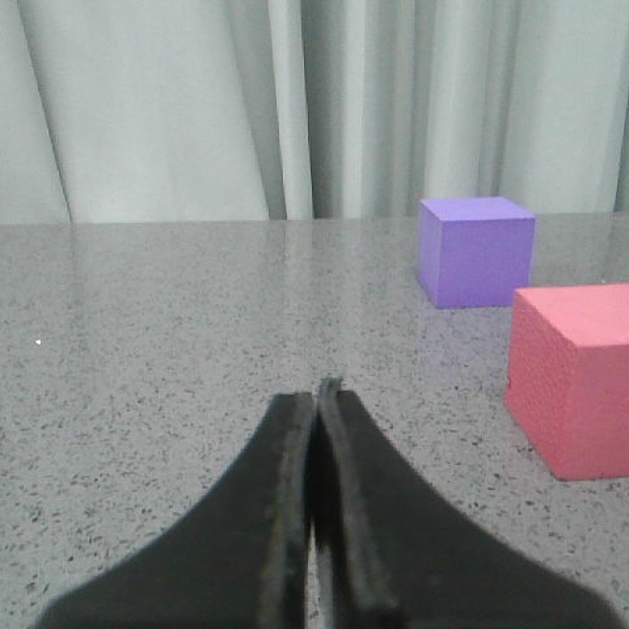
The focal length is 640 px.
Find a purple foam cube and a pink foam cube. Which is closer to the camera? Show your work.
Purple foam cube: pixel (476, 250), depth ≈ 41.2 cm
Pink foam cube: pixel (612, 378), depth ≈ 24.1 cm
Compare the depths: 24.1 < 41.2
Closer to the camera: pink foam cube
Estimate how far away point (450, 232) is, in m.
0.407
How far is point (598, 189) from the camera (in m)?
0.649
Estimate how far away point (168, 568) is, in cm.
6.4
